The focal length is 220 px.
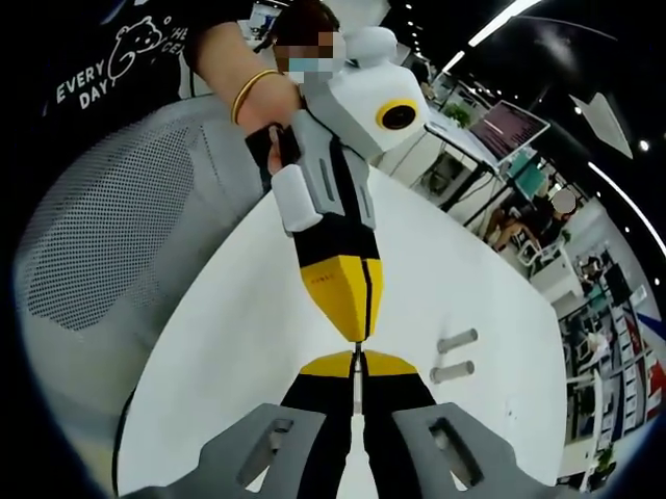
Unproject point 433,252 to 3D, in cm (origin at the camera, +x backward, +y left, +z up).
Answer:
(-41.8, -17.2, 0.4)

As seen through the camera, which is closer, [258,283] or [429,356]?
[258,283]

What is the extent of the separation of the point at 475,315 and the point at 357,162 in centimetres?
38.3

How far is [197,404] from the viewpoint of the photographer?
0.14 metres

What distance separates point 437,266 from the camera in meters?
0.40

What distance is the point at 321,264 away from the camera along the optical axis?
10.2cm

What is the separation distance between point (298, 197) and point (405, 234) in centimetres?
34.1

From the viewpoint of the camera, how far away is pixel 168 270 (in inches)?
9.08

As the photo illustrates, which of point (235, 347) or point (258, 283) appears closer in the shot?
point (235, 347)

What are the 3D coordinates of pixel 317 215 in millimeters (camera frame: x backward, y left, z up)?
(-96, 13, 17)

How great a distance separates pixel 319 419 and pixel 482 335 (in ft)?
1.36

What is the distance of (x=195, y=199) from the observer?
0.24m

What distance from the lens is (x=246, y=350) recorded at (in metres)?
0.19

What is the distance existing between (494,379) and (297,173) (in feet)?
1.50

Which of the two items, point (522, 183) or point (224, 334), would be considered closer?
point (224, 334)

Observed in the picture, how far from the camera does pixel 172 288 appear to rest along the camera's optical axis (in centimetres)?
24.2

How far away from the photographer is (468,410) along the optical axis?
9.59 inches

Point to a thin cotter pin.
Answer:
[358, 367]
